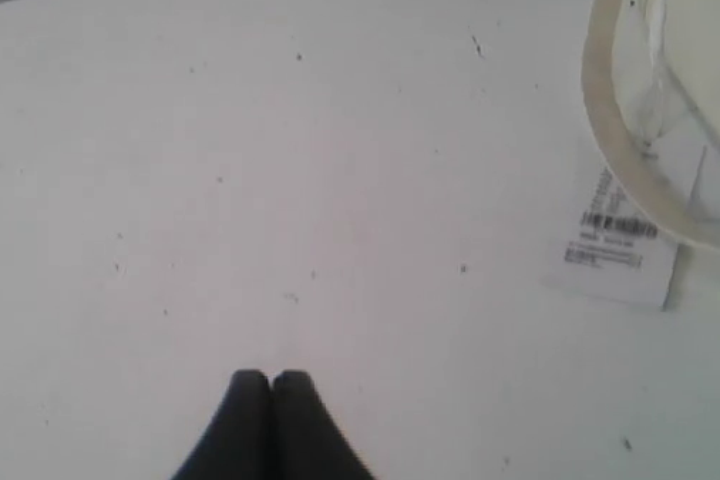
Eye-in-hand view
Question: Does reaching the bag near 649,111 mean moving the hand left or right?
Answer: right

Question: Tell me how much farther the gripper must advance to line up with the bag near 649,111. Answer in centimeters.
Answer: about 21.0 centimeters

